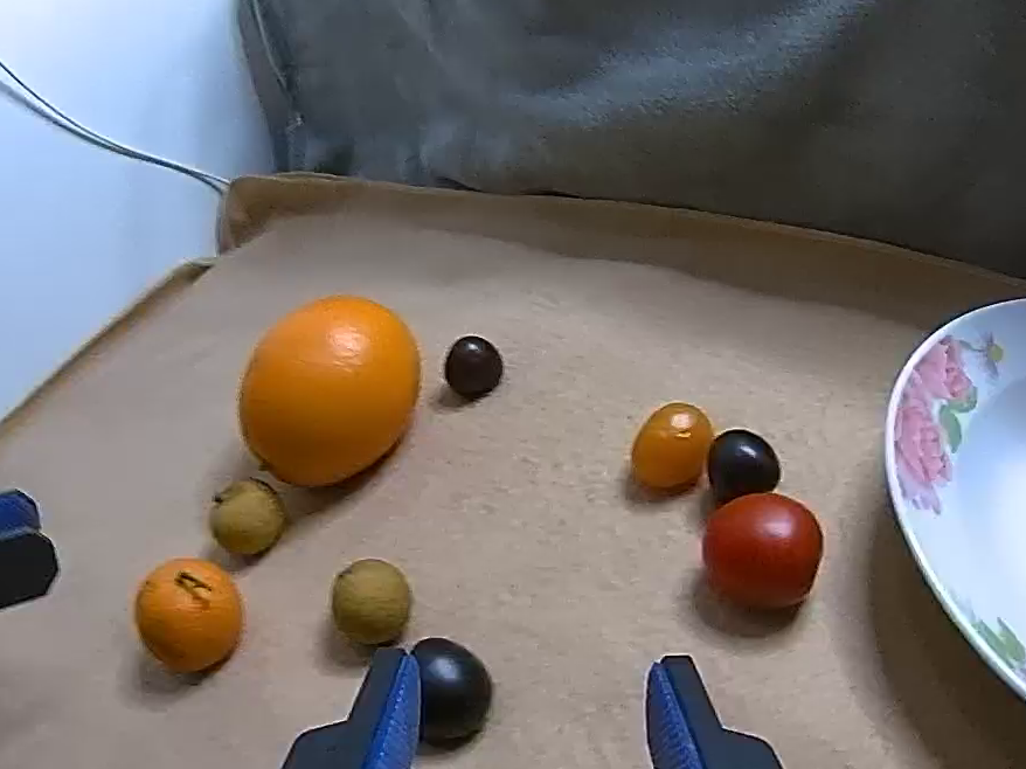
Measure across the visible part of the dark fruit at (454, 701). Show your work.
True span ~ 2.7 cm
Edges: (448, 640), (459, 741)
Span in pixels = sqrt((459 - 448)**2 + (741 - 640)**2) = 102 px
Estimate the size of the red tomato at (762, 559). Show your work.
True span ~ 3.0 cm
Edges: (762, 493), (762, 607)
Span in pixels = 607 - 493 = 114 px
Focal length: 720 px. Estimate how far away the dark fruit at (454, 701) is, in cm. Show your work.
Distance from the camera = focal length * true span / span in pixels = 720 * 2.7 / 102 = 19.1 cm
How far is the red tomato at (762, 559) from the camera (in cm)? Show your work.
Distance from the camera = focal length * true span / span in pixels = 720 * 3.0 / 114 = 18.9 cm
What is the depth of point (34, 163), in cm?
32.3
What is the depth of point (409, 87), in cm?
36.4
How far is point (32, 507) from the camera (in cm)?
18.1
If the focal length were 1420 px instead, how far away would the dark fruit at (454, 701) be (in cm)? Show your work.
Distance from the camera = focal length * true span / span in pixels = 1420 * 2.7 / 102 = 37.6 cm
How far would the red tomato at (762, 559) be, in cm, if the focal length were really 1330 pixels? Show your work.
Distance from the camera = focal length * true span / span in pixels = 1330 * 3.0 / 114 = 35.0 cm
